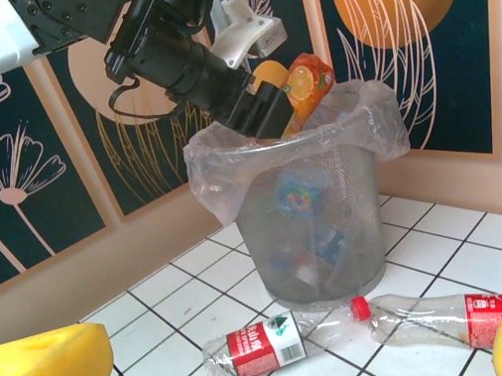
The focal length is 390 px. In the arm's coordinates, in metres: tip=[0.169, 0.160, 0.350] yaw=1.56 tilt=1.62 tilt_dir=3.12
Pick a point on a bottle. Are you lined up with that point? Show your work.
Bottle: at (458, 319)
Going straight down, the gripper lands: below the picture
Error right in the picture ≈ 0.126 m
Error up in the picture ≈ 0.287 m
Picture right, in the arm's axes = (cos(yaw), sin(yaw)) = (cos(1.56), sin(1.56)) = (0.011, 1.000)
Picture up, in the arm's axes = (-sin(yaw), cos(yaw)) = (-1.000, 0.011)
Move = error right * picture right + error up * picture up = 0.126 * (0.011, 1.000) + 0.287 * (-1.000, 0.011) = (-0.286, 0.129) m
Target = tip + move = (0.169, 0.160) + (-0.286, 0.129) = (-0.117, 0.289) m
Distance to move = sqrt((-0.286)^2 + 0.129^2) = 0.314 m
Lined up (within 0.02 m)? 0.314 >= 0.02, so no
